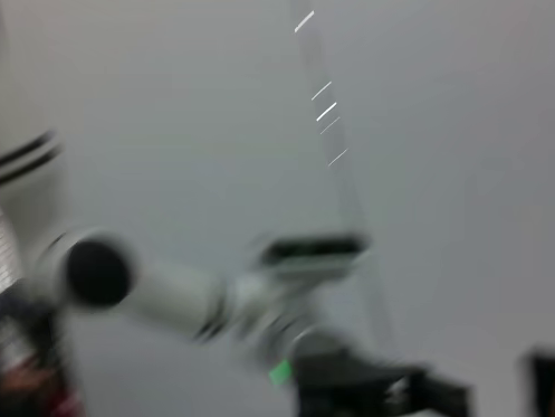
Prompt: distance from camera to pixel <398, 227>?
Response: 0.849 m

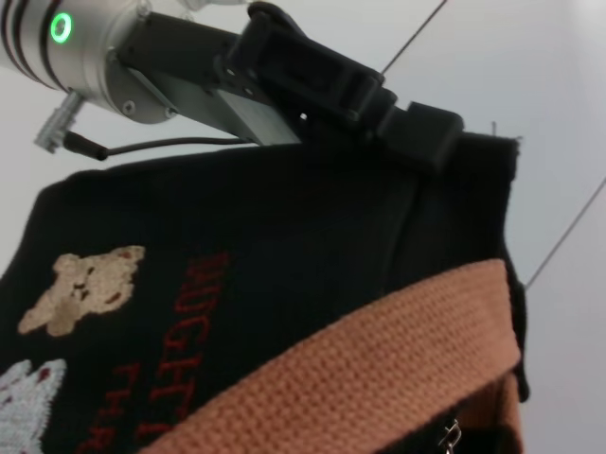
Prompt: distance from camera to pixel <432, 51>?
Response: 0.785 m

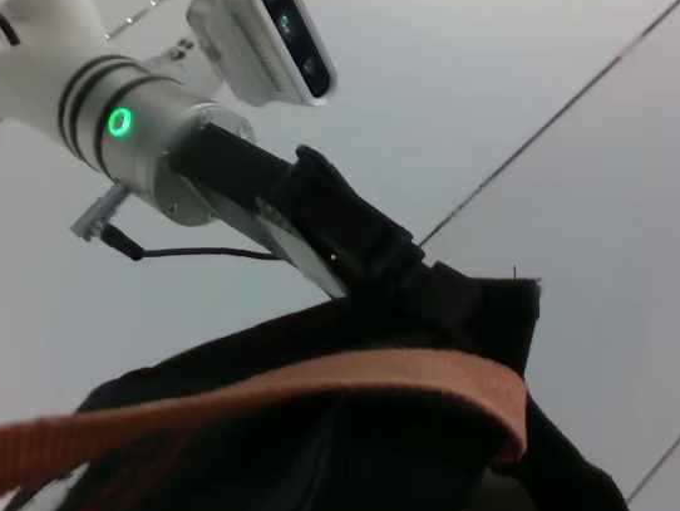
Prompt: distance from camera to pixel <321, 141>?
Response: 0.766 m

